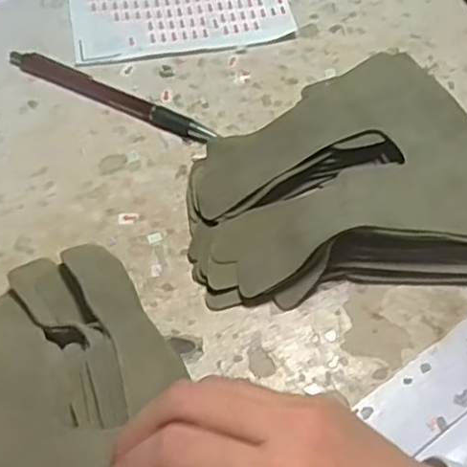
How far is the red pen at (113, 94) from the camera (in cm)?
40.5
